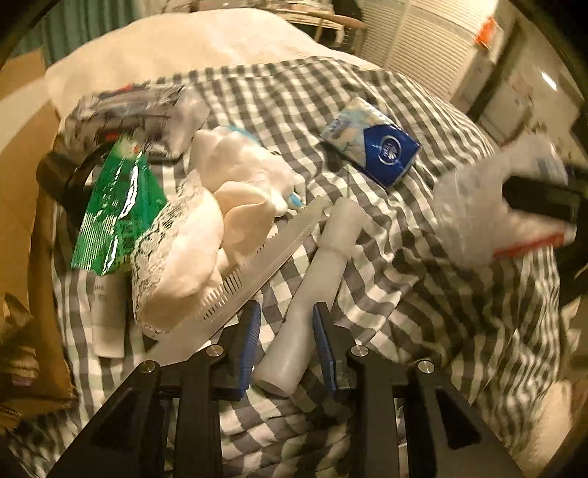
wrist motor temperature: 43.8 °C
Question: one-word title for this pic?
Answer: Clutter

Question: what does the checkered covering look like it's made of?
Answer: Woven fabric

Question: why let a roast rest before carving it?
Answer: Resting lets the juices settle so less runs out when you cut it.

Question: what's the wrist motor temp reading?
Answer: The wrist motor is reading 43.8 °C.

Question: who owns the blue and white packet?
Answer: Can't tell from the photo

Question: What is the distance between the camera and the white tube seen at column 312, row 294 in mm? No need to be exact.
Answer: 104 millimeters from the camera.

